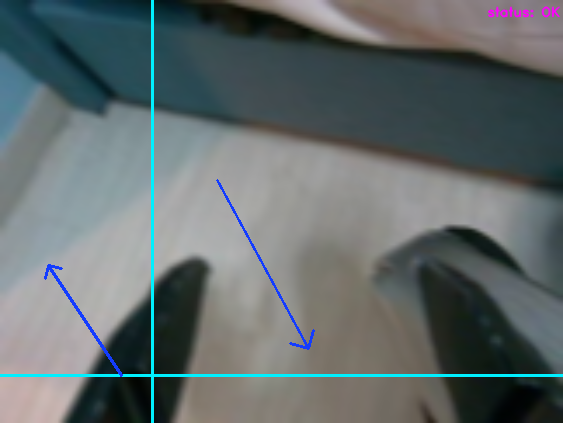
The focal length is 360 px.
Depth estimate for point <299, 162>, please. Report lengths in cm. 63.0 centimeters
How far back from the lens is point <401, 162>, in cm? 59.7 centimeters
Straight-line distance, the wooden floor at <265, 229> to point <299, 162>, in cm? 13.3 centimeters
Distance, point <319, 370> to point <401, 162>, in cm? 35.1 centimeters
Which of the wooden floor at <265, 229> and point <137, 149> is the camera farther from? point <137, 149>
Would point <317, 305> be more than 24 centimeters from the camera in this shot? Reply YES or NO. YES
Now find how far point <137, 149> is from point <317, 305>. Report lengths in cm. 45.8 centimeters
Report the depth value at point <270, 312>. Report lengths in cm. 53.7 centimeters
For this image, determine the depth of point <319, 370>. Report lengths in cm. 48.5 centimeters
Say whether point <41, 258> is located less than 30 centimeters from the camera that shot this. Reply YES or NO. NO
